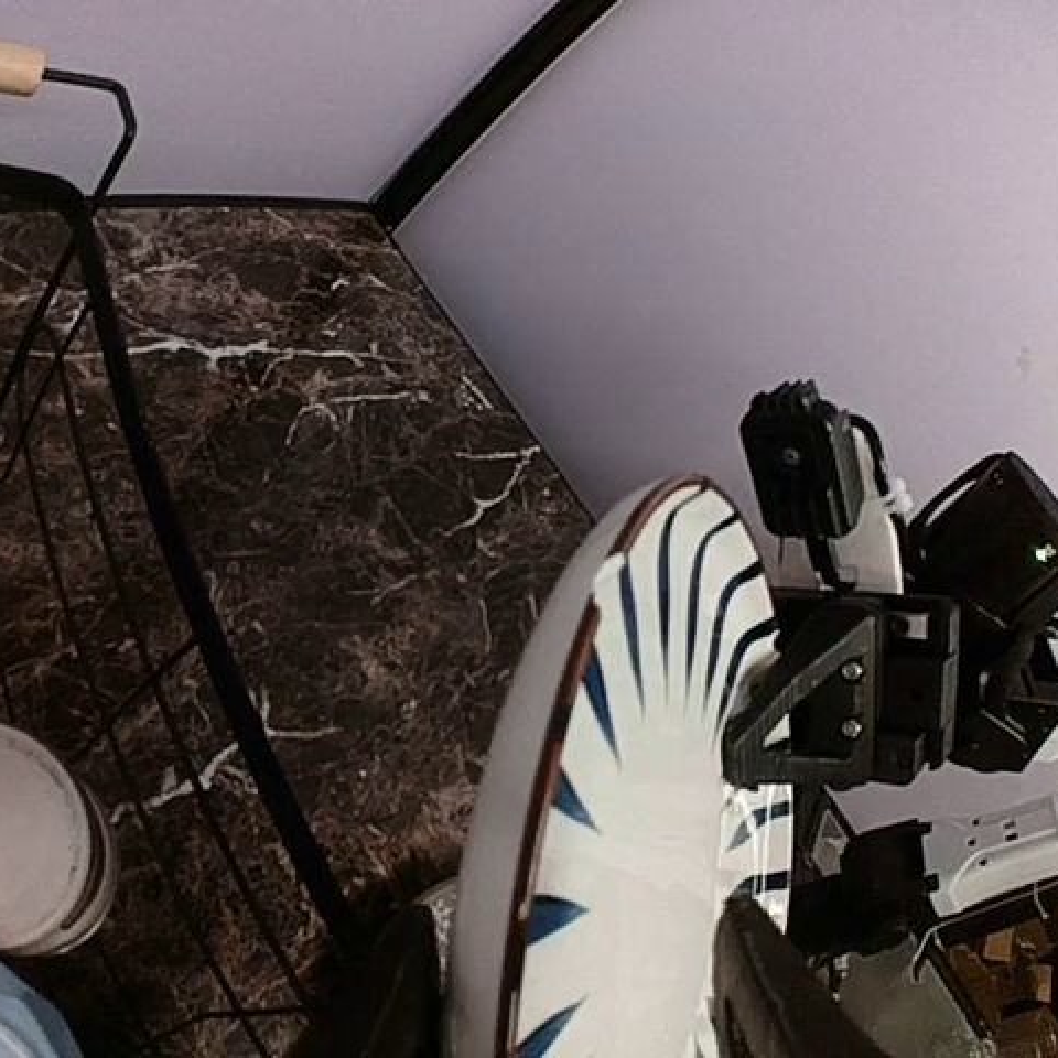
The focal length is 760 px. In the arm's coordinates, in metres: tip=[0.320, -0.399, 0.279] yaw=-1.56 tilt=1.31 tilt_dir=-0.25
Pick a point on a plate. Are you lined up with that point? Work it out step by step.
Plate: pixel (611, 843)
Where the gripper would land if lowered vertically: (125, 1008)
Gap right in the picture ≈ 0.030 m
Gap up in the picture ≈ 0.029 m
Picture right, in the arm's axes = (cos(yaw), sin(yaw)) = (cos(-1.56), sin(-1.56)) = (0.011, -1.000)
Picture up, in the arm's axes = (-sin(yaw), cos(yaw)) = (1.000, 0.011)
Move = gap right × picture right + gap up × picture up = 0.030 × (0.011, -1.000) + 0.029 × (1.000, 0.011) = (0.029, -0.030) m
Target = tip + move = (0.320, -0.399) + (0.029, -0.030) = (0.349, -0.429) m
Distance to move = √(0.029² + (-0.030)²) = 0.042 m
Lined up (within 0.02 m)? 0.042 ≥ 0.02, so no
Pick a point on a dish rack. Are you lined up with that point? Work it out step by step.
Dish rack: pixel (42, 607)
Where the gripper would land if lowered vertically: (125, 1008)
Gap right in the picture ≈ -0.093 m
Gap up in the picture ≈ 0.158 m
Picture right, in the arm's axes = (cos(yaw), sin(yaw)) = (cos(-1.56), sin(-1.56)) = (0.011, -1.000)
Picture up, in the arm's axes = (-sin(yaw), cos(yaw)) = (1.000, 0.011)
Move = gap right × picture right + gap up × picture up = -0.093 × (0.011, -1.000) + 0.158 × (1.000, 0.011) = (0.157, 0.095) m
Target = tip + move = (0.320, -0.399) + (0.157, 0.095) = (0.477, -0.304) m
Distance to move = √(0.157² + 0.095²) = 0.184 m
Lined up (within 0.02 m)? 0.184 ≥ 0.02, so no
